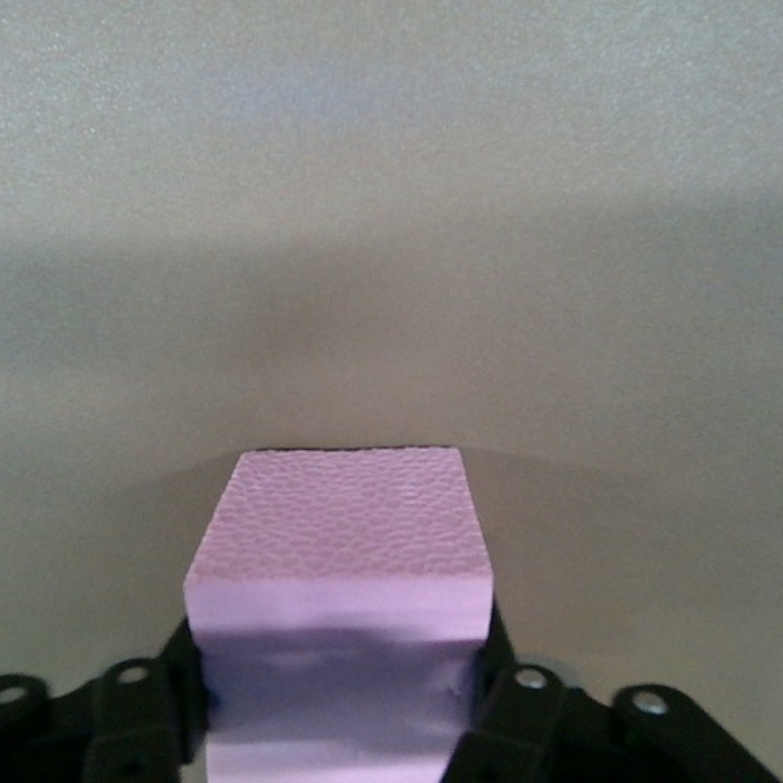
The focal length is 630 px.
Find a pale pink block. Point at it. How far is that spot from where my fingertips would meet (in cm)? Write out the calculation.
Where the fingertips would meet: at (348, 637), depth ≈ 16.4 cm
Pale pink block: at (338, 586), depth ≈ 12.0 cm
Forward = object depth − fingertip depth = 12.0 − 16.4 = -4.4 cm
Right of the fingertips ≈ 0.1 cm
Down from the fingertips ≈ -2.6 cm
Total distance = √(forward² + right² + down²) = √((-4.4)² + 0.1² + (-2.6)²) = 5.1 cm
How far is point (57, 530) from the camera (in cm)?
18.7
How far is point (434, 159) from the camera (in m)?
0.148
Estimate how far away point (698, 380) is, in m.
0.166
